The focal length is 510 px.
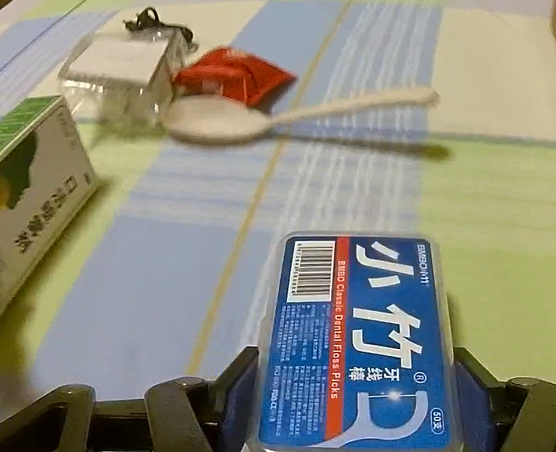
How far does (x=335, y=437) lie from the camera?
10.7cm

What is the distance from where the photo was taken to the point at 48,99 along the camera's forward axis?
23.0 cm

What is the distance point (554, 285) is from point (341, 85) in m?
0.18

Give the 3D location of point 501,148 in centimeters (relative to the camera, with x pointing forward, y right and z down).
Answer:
(25.0, 11.5, -4.1)

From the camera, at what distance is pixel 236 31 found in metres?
0.38

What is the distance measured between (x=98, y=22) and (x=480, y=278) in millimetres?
409

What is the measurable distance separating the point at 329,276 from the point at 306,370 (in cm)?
3.1

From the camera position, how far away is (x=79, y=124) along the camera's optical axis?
0.32 m

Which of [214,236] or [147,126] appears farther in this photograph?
[147,126]

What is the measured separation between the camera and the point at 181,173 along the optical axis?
0.883 feet

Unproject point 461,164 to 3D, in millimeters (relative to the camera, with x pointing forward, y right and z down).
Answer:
(246, 91, -31)

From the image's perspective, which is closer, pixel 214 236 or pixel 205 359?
pixel 205 359

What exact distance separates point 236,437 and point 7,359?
144 millimetres

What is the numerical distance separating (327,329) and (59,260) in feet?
0.53

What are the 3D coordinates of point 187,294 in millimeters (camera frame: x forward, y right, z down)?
(212, -38, 28)

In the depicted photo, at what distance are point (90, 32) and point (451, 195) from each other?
0.36 m

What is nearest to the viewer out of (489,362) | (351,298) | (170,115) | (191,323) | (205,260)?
(351,298)

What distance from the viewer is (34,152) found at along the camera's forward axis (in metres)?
0.22

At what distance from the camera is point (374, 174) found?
0.25m

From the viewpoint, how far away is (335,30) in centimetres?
36.1

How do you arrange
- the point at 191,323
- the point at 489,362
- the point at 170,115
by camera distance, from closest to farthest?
the point at 489,362 < the point at 191,323 < the point at 170,115

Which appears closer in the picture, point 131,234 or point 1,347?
point 1,347

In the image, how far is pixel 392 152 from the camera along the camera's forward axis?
0.26 meters
